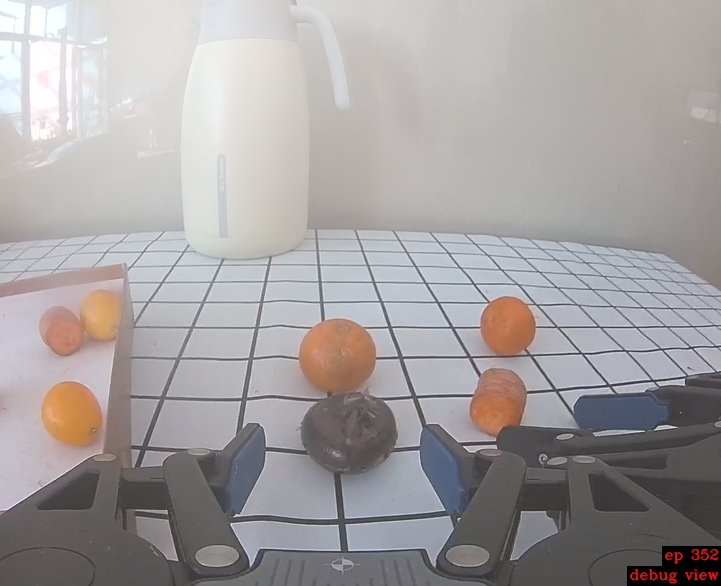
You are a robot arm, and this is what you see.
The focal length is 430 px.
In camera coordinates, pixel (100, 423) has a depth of 17.2 cm.
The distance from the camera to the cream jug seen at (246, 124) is 36.1 cm.
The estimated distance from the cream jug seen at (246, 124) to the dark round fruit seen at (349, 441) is 30.4 cm.
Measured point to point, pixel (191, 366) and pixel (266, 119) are 23.9 cm apart.
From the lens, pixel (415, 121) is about 50.9 cm away.
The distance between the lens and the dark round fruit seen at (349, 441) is 17.2 cm.
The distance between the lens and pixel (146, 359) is 24.7 cm.
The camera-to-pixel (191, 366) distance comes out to 24.6 cm.
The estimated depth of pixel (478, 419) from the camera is 20.6 cm.
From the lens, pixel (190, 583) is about 5.1 cm away.
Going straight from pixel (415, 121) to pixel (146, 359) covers 42.1 cm.
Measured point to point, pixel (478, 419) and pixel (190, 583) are 17.9 cm apart.
